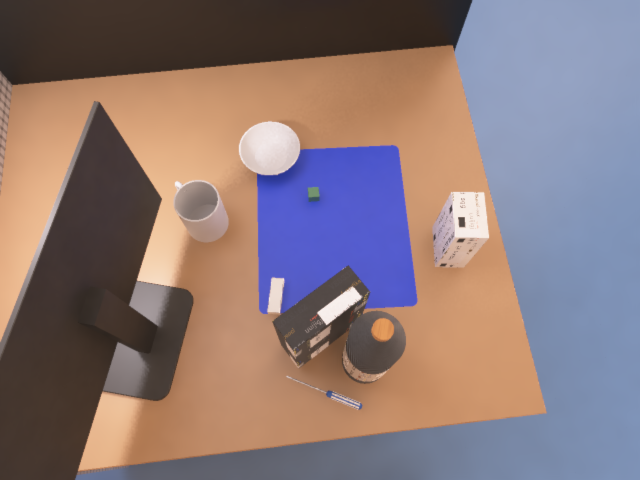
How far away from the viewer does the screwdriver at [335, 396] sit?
About 38.6 in.

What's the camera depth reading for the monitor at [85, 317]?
About 30.0 in.

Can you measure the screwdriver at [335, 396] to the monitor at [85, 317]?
About 18.3 in.

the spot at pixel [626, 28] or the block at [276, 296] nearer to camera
The block at [276, 296].

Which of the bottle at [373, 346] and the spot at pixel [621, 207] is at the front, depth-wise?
The bottle at [373, 346].

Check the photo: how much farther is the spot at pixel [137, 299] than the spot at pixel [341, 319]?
About 7.2 in.

